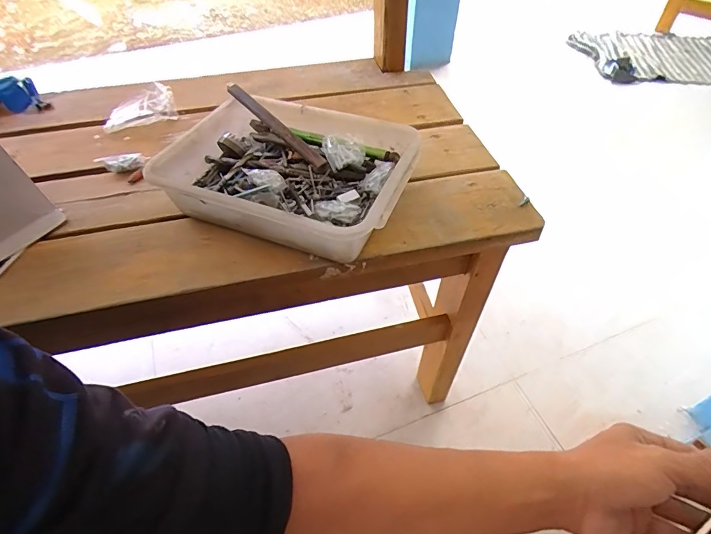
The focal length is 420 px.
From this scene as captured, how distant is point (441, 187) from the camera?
0.433m

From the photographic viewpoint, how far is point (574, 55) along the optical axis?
1553 millimetres

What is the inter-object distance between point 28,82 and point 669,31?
215.4cm

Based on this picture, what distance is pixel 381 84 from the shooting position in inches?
23.23

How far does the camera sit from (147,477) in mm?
200

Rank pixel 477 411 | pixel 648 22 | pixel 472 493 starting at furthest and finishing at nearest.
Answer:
pixel 648 22 → pixel 477 411 → pixel 472 493

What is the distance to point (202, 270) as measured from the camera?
1.207 ft

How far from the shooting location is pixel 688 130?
1239mm

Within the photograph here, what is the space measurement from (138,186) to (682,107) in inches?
63.16

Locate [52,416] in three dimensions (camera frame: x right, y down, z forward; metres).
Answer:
(-0.135, 0.067, 0.186)

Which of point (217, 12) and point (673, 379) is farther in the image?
point (217, 12)

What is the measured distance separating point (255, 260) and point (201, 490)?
0.196m

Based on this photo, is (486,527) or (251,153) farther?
(251,153)

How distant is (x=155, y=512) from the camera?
20.3 cm

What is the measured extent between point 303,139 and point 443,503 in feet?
1.175

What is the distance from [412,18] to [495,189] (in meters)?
1.194

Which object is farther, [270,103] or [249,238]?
[270,103]

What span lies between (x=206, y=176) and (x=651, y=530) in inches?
19.69

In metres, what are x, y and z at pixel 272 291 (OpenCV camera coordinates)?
(-0.077, 0.022, 0.386)

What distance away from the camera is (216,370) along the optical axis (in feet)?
1.617

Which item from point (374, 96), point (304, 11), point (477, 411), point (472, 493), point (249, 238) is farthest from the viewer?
point (304, 11)

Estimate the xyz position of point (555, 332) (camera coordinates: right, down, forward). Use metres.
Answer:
(0.385, 0.126, 0.801)

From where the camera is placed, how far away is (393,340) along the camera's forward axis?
1.764 feet
